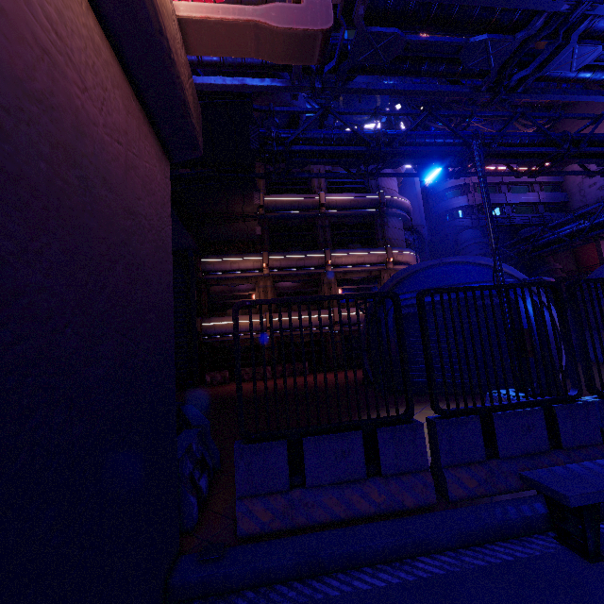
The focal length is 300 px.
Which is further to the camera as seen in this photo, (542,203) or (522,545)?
(542,203)

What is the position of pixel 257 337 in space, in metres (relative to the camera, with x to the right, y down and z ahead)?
(-3.30, 2.61, 22.25)

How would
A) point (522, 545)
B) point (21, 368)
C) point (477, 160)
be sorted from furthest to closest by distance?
point (477, 160), point (522, 545), point (21, 368)

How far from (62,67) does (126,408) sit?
7.42 ft

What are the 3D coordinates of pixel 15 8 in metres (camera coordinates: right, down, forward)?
(-1.37, -1.40, 1.44)

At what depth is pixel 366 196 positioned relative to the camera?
971 inches

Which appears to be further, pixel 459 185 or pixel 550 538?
pixel 459 185

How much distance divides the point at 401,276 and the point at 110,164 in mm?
11626

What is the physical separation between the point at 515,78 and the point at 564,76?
1873 mm

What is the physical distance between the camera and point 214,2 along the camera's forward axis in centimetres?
588

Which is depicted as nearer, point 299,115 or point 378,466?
point 378,466

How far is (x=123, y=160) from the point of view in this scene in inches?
100.0

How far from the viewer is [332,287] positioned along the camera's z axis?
24.0 meters

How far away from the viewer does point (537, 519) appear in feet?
11.2

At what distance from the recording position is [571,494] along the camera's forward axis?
114 inches

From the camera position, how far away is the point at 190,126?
148 inches

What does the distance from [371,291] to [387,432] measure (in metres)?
21.5

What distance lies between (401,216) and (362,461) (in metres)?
25.4

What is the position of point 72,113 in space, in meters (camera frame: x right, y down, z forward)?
(-1.41, -1.15, 1.85)

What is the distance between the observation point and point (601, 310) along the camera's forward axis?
4.80 meters

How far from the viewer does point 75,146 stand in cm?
186

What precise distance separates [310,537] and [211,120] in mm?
11884

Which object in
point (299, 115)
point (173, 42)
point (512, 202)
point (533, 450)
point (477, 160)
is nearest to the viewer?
point (173, 42)
